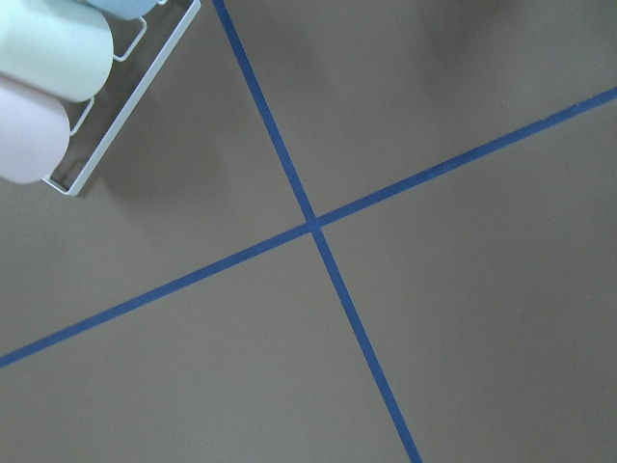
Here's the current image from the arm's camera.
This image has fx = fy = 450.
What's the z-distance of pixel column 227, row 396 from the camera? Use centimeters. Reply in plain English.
Pixel column 227, row 396 sits 42.7 cm from the camera.

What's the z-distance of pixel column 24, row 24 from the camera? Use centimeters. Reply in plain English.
Pixel column 24, row 24 sits 30.9 cm from the camera.

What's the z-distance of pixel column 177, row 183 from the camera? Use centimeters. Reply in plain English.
Pixel column 177, row 183 sits 43.2 cm from the camera.

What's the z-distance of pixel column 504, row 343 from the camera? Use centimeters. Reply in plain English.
Pixel column 504, row 343 sits 41.2 cm from the camera.

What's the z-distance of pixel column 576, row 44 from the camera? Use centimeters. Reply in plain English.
Pixel column 576, row 44 sits 41.0 cm from the camera.

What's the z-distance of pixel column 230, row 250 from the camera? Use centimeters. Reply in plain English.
Pixel column 230, row 250 sits 42.8 cm from the camera.

